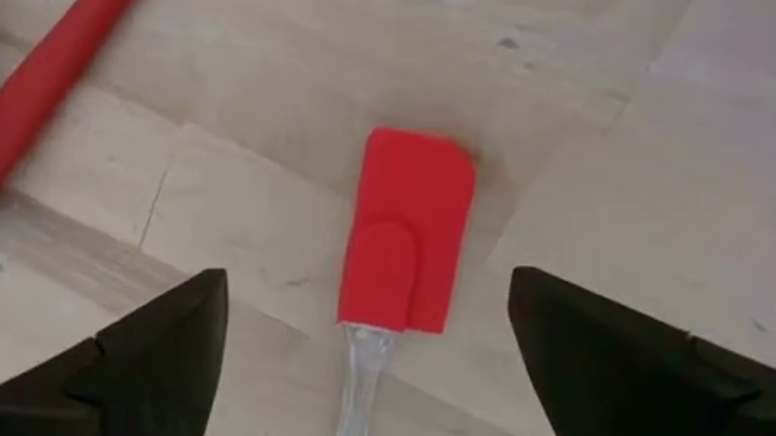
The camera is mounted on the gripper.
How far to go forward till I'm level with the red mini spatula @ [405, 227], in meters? ~0.048 m
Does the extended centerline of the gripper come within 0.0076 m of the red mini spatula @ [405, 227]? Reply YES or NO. NO
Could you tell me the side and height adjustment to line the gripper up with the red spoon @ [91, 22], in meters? 0.074 m left, 0.047 m up
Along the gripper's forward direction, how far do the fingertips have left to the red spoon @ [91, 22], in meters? ~0.068 m
